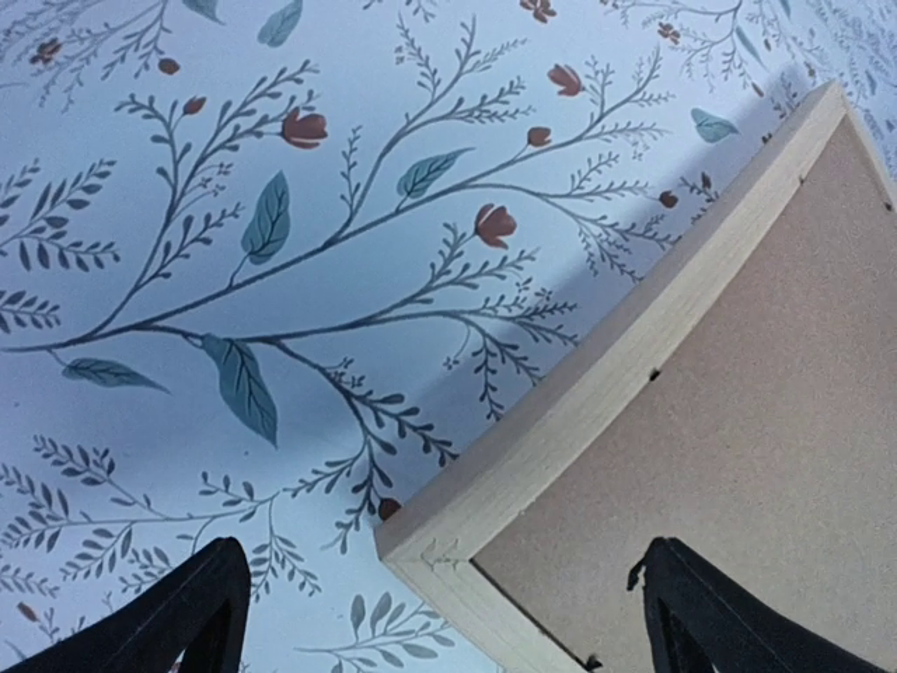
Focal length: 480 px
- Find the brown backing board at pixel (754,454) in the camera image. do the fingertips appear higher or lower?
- Lower
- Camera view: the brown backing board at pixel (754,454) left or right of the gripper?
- Right
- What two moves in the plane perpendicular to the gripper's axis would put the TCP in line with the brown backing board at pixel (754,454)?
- 130 mm to the right / 32 mm down
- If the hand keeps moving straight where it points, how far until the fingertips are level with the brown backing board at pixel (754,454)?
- Around 67 mm
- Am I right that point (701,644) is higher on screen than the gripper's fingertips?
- No
